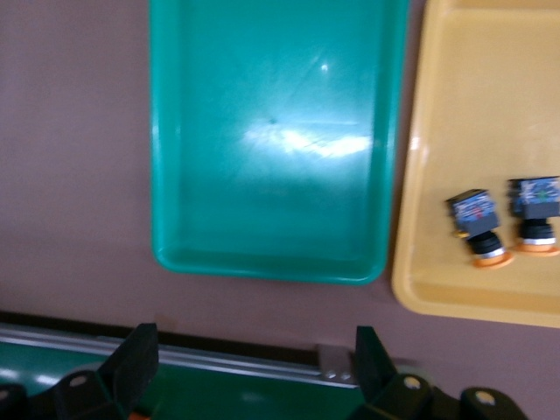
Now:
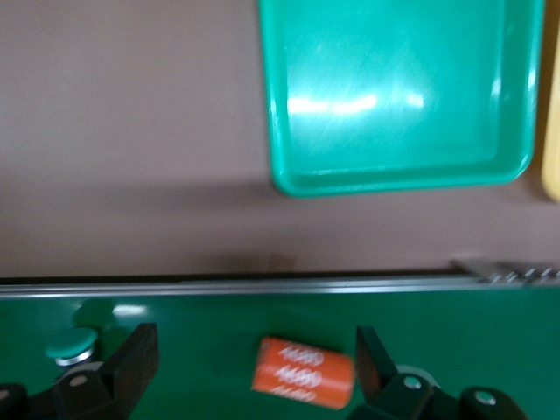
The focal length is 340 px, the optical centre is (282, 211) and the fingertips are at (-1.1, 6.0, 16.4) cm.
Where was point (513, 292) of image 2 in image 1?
[342, 391]
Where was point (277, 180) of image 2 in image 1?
[156, 254]
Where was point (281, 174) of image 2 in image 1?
[160, 250]
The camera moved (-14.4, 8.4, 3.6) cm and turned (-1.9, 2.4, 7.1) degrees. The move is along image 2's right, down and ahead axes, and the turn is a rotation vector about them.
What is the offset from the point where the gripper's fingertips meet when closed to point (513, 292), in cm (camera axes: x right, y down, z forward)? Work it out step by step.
Match in image 1: (342, 391)
Lens distortion: small
Corrected for the turn = (342, 391) rotated by (1.9, -2.4, -7.1) degrees = (347, 368)
Shift in x = 347 - 513 = -166 px
Pixels from centre = 347 - 282 = 65 px
Depth = (focal length * move right - pixels from centre * move ahead) / shift = (340 * (-14.4) - 65 * 3.6) / (-166) = (-4896 - 234) / (-166) = -5130 / (-166) = 30.9 cm
Right of the camera ≈ 21.3 cm
Down from the camera ≈ 7.5 cm
From the fingertips = (right, down, depth) - fingertips = (21.3, 7.5, 30.9) - (-1.1, 6.0, 16.4) = (22.4, 1.5, 14.5) cm
Between the fingers? no
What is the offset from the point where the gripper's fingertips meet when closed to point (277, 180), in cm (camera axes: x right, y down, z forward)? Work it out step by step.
Match in image 1: (156, 254)
Lens distortion: small
Corrected for the turn = (156, 254) rotated by (1.9, -2.4, -7.1) degrees = (146, 260)
Shift in x = 146 - 277 = -131 px
Pixels from centre = 146 - 282 = -136 px
Depth = (focal length * move right - pixels from centre * move ahead) / shift = (340 * (-14.4) - (-136) * 3.6) / (-131) = (-4896 - (-489.6)) / (-131) = -4406.4 / (-131) = 33.6 cm
Right of the camera = (x - centre x) * depth / focal length = (277 - 282) * 33.6 / 340 = -0.5 cm
Down from the camera = (y - centre y) * depth / focal length = (180 - 211) * 33.6 / 340 = -3.1 cm
From the fingertips = (right, down, depth) - fingertips = (-0.5, -3.1, 33.6) - (-1.1, 6.0, 16.4) = (0.6, -9.1, 17.2) cm
Between the fingers? no
